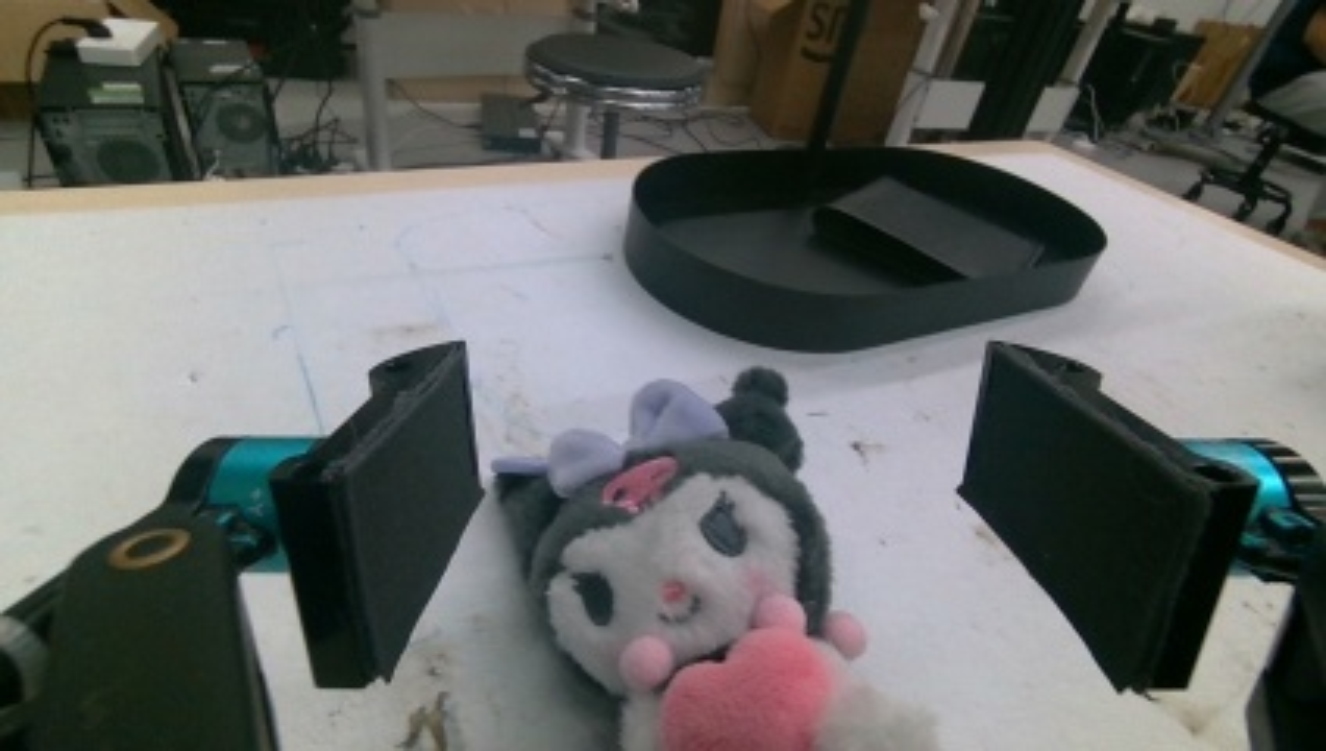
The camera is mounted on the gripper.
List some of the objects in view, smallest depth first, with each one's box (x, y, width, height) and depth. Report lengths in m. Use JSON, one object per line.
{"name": "plush toy", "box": [494, 369, 441, 382], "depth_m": 0.135}
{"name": "black oval tray", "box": [625, 147, 482, 203], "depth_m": 0.374}
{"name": "round black stool", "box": [525, 31, 179, 129], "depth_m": 1.069}
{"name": "black computer tower", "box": [34, 44, 160, 144], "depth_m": 1.089}
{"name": "black computer tower", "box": [169, 38, 112, 140], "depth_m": 1.296}
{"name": "cardboard box", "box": [751, 0, 172, 144], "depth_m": 2.363}
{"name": "black office chair", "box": [1185, 100, 141, 135], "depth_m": 2.824}
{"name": "cardboard box", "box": [1173, 19, 90, 91], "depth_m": 3.553}

